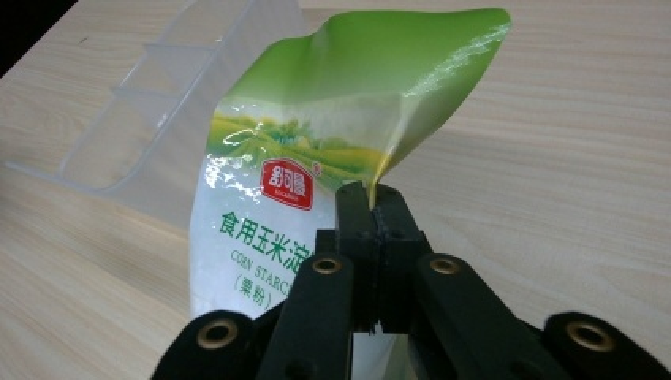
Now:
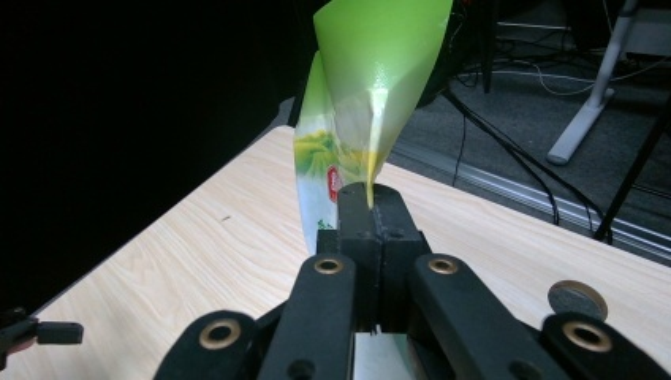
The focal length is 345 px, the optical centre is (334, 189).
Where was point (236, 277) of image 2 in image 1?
[100, 75]
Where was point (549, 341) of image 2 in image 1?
on the gripper
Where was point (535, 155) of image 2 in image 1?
out of view
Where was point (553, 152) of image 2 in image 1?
out of view
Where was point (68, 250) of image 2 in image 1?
out of view
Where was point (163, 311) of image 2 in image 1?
[33, 125]
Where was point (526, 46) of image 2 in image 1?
out of view
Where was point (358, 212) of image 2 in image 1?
on the gripper
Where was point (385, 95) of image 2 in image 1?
moved
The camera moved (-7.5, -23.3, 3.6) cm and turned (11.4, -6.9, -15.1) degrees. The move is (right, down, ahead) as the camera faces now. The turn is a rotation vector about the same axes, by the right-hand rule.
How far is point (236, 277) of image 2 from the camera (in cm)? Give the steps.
Same point in image 1: (100, 75)
Lens distortion: small
With the camera's turn undone = (100, 75) rotated by (-11.4, 6.9, 15.1) degrees = (191, 107)
Shift in y = 107 - 277 = -170 px
Pixels from centre = 107 - 189 = -82 px
Depth = (focal length * move down - pixels from centre * move ahead) / shift = (345 * (-23.3) - (-82) * 3.6) / (-170) = (-8038.5 - (-295.2)) / (-170) = -7743.3 / (-170) = 45.5 cm
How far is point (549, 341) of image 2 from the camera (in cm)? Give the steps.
Same point in image 1: it moves with the camera, so can't triangulate
Depth ~ 5.6 cm
